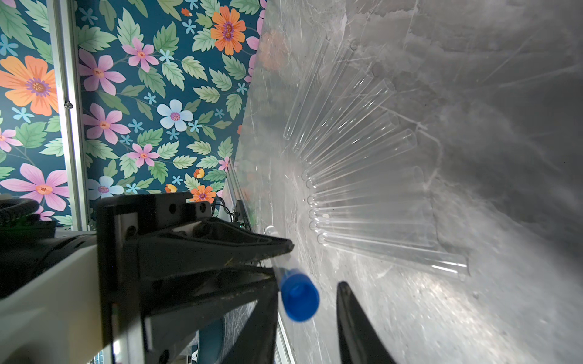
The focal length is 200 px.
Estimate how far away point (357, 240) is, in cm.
20.5
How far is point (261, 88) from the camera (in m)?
0.487
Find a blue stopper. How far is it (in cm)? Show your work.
Pixel: (300, 296)
Opposite edges: (282, 302), (317, 291)
Size in the image = √((317 - 282)² + (302 - 291)²) = 37 px
Real size ≈ 1.6 cm
Depth = focal length × real size / size in the image = 200 × 1.6 / 37 = 8.6 cm
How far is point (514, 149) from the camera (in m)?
0.115
